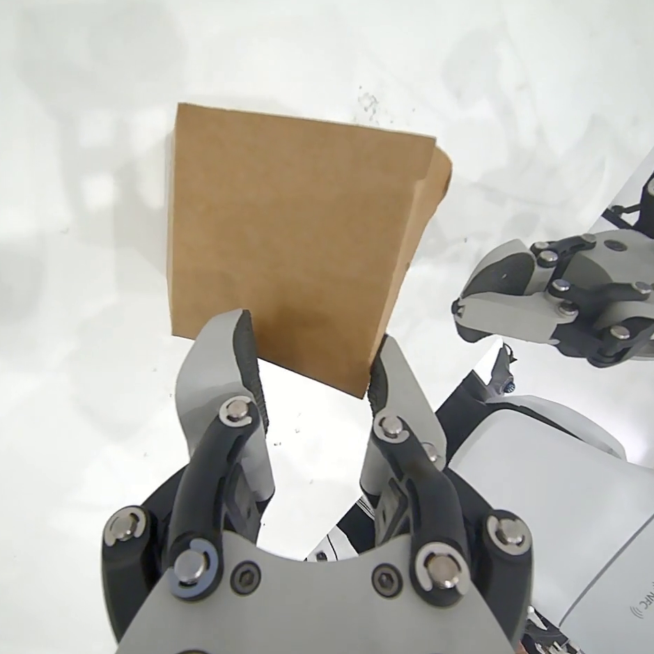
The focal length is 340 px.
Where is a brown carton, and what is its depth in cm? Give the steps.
Position in the image: (298, 222)
Edge pixels: (278, 364), (317, 121)
Size in the image = sqrt((317 - 278)^2 + (364 - 121)^2) = 246 px
True size: about 9.0 cm
Depth = focal length * true size / size in the image = 340 * 9.0 / 246 = 12.4 cm
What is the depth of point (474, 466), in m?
0.443
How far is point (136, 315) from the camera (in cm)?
19.9
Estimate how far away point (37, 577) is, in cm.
24.7
